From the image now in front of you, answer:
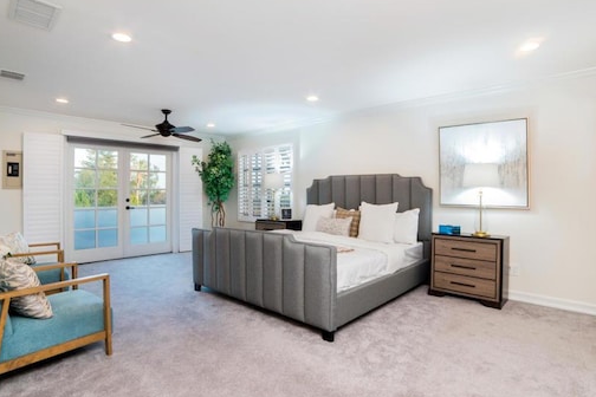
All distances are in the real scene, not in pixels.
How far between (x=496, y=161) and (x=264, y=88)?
2783mm

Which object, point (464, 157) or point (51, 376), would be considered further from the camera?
point (464, 157)

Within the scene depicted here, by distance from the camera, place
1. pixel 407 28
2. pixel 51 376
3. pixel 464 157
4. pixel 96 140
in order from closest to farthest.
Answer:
1. pixel 51 376
2. pixel 407 28
3. pixel 464 157
4. pixel 96 140

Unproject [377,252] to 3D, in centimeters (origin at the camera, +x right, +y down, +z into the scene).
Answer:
(82, 56, 355)

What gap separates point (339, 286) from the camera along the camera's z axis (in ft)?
9.39

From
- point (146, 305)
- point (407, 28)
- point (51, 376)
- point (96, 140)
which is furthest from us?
point (96, 140)

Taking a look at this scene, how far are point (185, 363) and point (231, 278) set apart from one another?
4.30 ft

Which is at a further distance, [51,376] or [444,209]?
[444,209]

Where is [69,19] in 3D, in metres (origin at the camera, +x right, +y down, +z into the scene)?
(-1.66, -1.29, 2.58)

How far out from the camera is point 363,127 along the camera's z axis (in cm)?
524

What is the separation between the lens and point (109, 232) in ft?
20.2

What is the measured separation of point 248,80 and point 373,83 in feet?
4.58

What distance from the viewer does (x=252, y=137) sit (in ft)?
23.3

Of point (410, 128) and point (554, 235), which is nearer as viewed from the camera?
point (554, 235)

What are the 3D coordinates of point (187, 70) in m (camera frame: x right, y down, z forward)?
(-1.13, -1.30, 3.60)

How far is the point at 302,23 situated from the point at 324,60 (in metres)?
0.74

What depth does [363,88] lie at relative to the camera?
4176 mm

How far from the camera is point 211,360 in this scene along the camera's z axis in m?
2.35

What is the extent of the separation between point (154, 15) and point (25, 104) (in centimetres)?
367

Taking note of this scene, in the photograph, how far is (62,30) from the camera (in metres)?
2.73

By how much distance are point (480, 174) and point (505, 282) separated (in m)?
1.27

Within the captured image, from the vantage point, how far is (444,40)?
292cm

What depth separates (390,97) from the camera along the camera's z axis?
4.56 metres
